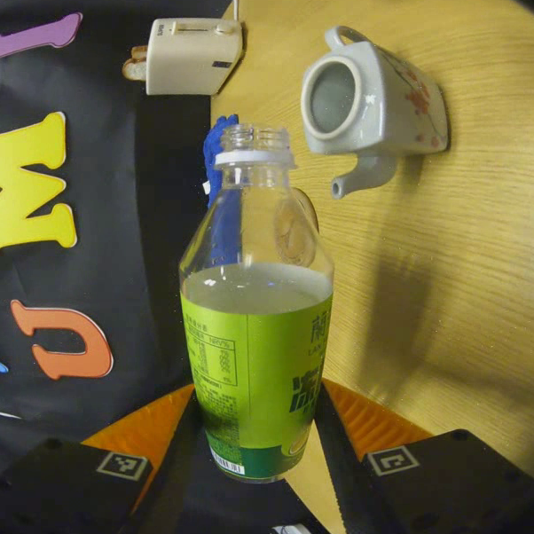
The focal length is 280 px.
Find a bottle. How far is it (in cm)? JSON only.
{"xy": [255, 266], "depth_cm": 8.9}
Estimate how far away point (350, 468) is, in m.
0.064
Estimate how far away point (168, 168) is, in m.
0.554
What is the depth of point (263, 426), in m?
0.099
